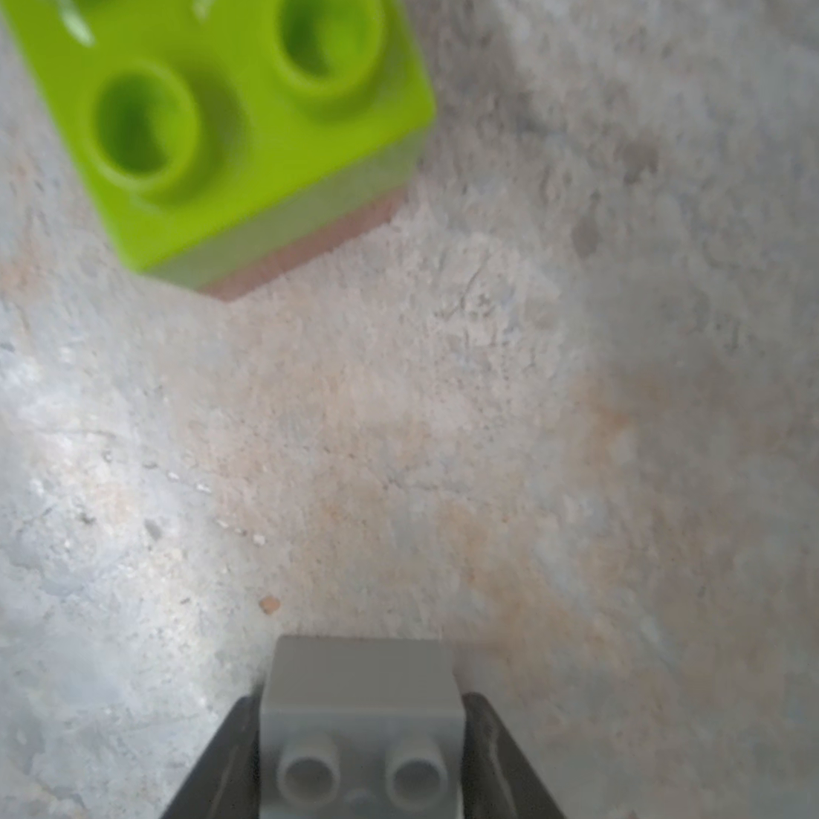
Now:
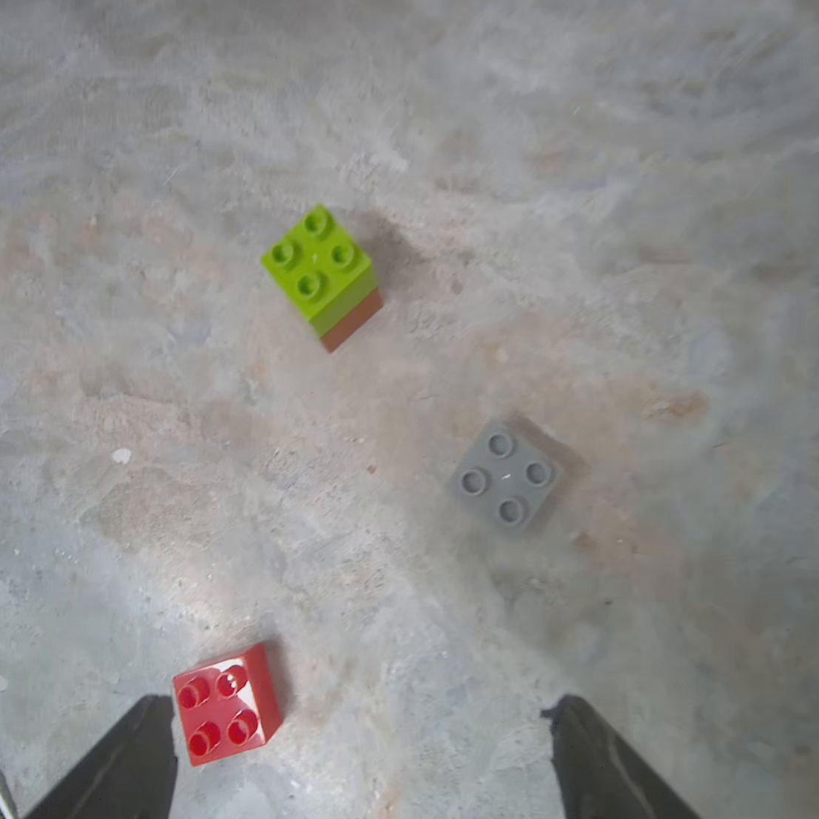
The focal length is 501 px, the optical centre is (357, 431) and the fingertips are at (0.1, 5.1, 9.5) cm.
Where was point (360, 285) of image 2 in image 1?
[363, 176]
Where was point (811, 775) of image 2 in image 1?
out of view
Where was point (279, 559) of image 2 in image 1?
[29, 731]
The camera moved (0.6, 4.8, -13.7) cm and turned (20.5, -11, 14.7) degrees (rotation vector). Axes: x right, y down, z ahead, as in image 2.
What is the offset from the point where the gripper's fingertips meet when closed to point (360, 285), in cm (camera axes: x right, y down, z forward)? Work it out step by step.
Same point in image 1: (363, 176)
Lens distortion: small
Corrected for the turn = (363, 176) rotated by (-20.5, 11, -14.7) degrees = (417, 366)
Parallax in y = 366 - 285 = 81 px
Pixels from centre = 366 - 431 = -65 px
Depth = (focal length * move down - pixels from centre * move ahead) / parallax = (501 * 4.8 - (-65) * (-13.7)) / 81 = (2404.8 - 890.5) / 81 = 1514.3 / 81 = 18.7 cm
Right of the camera ~ 0.1 cm
Down from the camera ~ -5.1 cm
Offset = (right, down, depth) - fingertips = (0.1, -5.1, 18.7) - (0.1, 5.1, 9.5) = (0.0, -10.2, 9.2) cm
Would the fingertips close on that exact spot? no
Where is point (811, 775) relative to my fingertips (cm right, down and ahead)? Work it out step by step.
Same point in image 1: out of view, so can't triangulate
Depth ~ 17.3 cm
Right of the camera ~ 15.8 cm
Down from the camera ~ 11.1 cm
Offset = (right, down, depth) - fingertips = (15.8, 11.1, 17.3) - (0.1, 5.1, 9.5) = (15.7, 6.0, 7.8) cm
Would the fingertips close on that exact spot? no
